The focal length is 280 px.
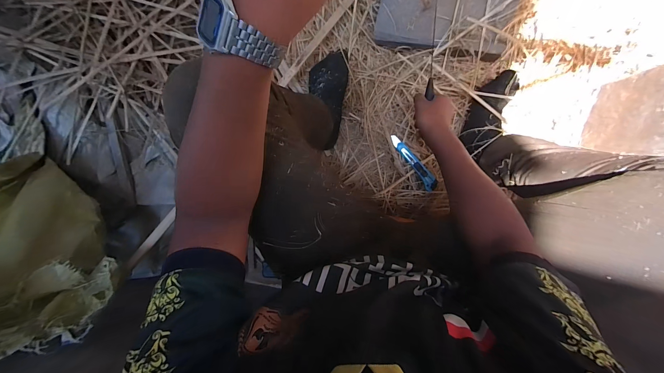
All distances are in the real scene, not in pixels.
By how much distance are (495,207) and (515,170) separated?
221mm

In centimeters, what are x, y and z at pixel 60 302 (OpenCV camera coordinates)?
(-43.4, 18.7, 45.1)

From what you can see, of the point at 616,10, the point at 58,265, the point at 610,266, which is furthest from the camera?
the point at 616,10

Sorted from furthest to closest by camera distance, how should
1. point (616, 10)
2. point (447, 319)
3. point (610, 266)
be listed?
point (616, 10) → point (610, 266) → point (447, 319)

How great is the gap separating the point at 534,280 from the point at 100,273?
2.185 feet

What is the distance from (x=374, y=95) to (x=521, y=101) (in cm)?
37.5

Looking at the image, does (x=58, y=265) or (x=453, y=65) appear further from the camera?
(x=453, y=65)

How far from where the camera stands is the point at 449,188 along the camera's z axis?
1.504 feet

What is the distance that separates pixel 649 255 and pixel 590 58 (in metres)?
0.535

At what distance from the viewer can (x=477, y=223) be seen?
39.2cm

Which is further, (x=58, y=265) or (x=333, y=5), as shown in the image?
(x=333, y=5)

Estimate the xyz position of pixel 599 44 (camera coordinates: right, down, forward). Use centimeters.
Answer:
(59.4, -31.5, 62.5)

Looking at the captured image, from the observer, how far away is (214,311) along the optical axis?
262mm

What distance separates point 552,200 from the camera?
39.3cm

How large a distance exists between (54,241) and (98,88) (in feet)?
1.570

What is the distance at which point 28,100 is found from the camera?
0.782 meters

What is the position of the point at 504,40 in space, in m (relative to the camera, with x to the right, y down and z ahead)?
(0.350, -0.296, 0.571)

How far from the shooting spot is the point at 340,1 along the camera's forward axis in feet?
2.304

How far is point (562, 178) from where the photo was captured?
450 mm

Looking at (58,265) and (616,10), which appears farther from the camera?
(616,10)

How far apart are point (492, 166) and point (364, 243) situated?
0.367m

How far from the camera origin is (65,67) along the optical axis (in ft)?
2.525

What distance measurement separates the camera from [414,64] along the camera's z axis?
2.131ft
